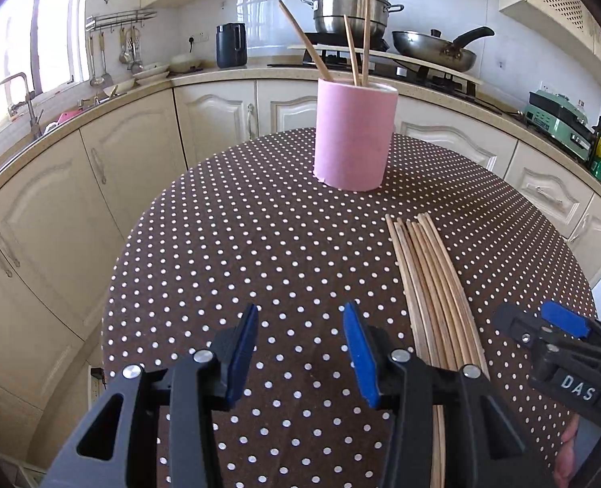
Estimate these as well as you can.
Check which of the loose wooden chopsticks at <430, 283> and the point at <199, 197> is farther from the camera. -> The point at <199, 197>
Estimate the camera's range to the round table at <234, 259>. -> 0.18m
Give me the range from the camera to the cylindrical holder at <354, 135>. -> 0.21m
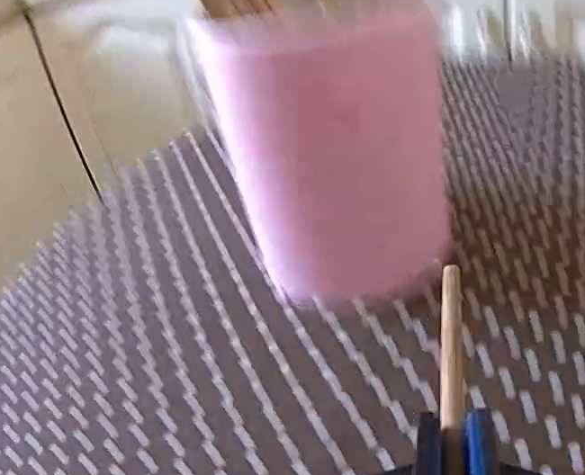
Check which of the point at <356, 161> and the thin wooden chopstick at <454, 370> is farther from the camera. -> The point at <356, 161>
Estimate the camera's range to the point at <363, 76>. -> 0.16m
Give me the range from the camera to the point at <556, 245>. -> 0.21m
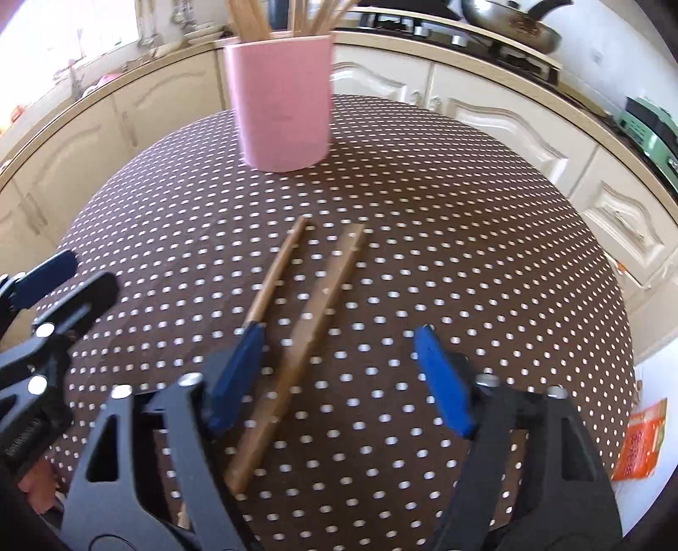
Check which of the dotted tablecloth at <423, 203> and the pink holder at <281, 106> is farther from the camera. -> The dotted tablecloth
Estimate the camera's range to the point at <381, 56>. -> 0.47m
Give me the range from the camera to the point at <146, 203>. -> 0.18m
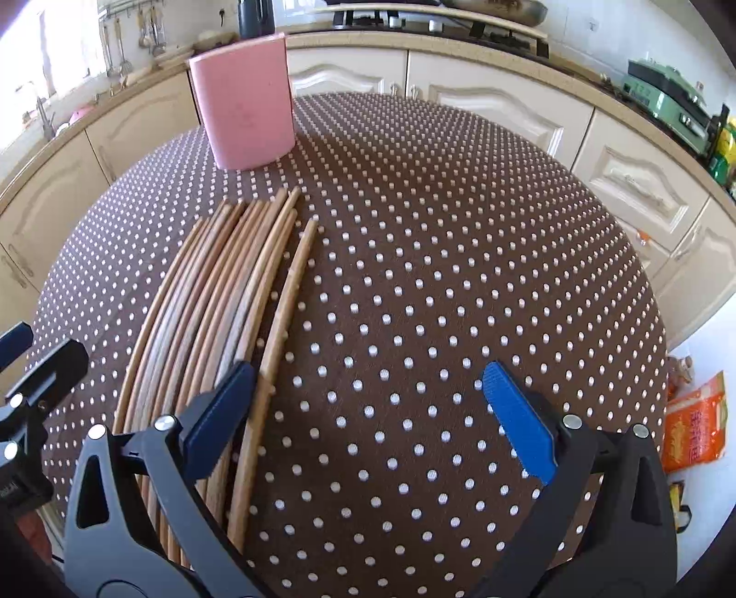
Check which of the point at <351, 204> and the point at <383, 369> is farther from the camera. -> The point at <351, 204>
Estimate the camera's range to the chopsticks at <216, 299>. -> 0.13m
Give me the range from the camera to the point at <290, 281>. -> 0.14m
